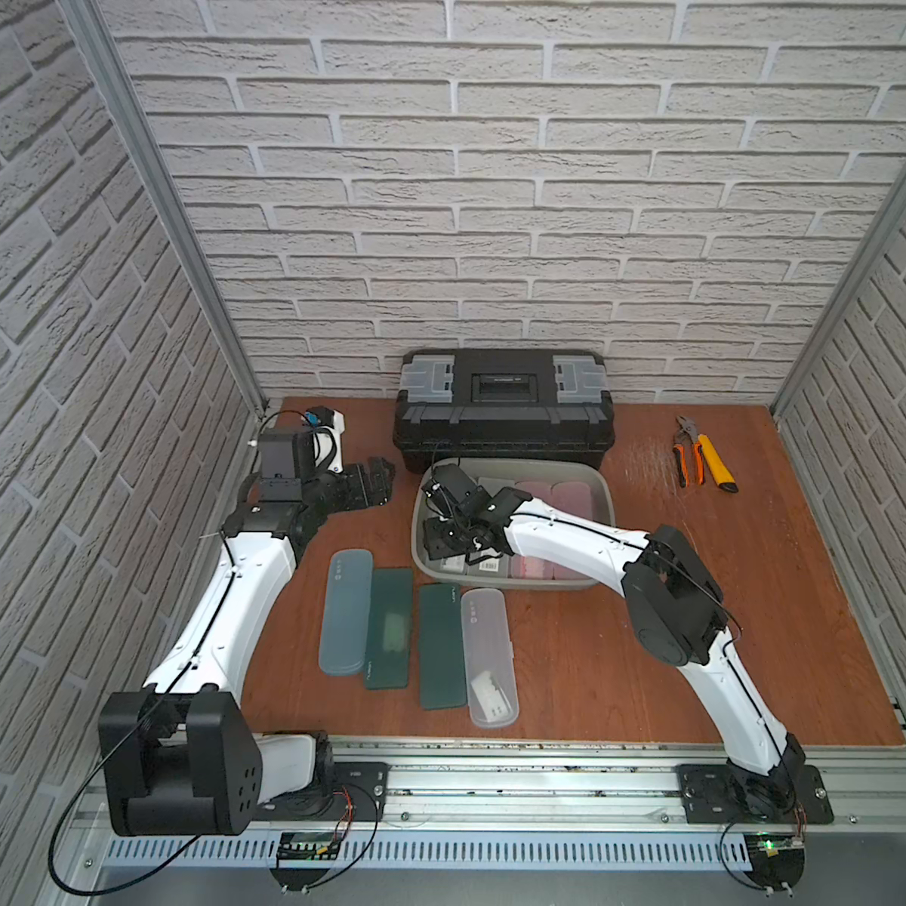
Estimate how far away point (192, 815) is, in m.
0.413
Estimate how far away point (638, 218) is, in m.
0.940
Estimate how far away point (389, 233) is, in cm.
96.2
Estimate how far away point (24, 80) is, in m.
0.633
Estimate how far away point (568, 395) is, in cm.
100.7
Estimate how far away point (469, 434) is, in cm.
100.7
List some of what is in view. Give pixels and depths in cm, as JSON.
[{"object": "black plastic toolbox", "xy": [461, 404], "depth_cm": 98.7}, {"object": "dark green flat pencil case", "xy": [442, 658], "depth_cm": 86.5}, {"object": "dark green translucent pencil case", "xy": [387, 658], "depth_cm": 86.3}, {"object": "yellow utility knife", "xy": [725, 481], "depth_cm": 109.1}, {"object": "orange handled pliers", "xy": [689, 431], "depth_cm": 118.5}, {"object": "grey-blue pencil case", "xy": [346, 615], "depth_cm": 90.6}]
